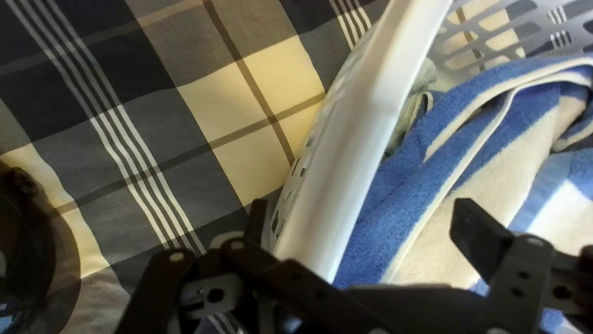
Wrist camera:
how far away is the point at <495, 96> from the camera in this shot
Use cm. 32.3 cm
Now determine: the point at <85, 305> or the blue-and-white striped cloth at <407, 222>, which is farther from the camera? the point at <85, 305>
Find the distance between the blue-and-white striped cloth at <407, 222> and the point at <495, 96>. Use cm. 15.1 cm
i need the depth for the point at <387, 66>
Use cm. 16.6 cm
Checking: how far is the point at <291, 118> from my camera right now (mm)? 411 mm
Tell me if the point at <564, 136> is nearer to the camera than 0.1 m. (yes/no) no
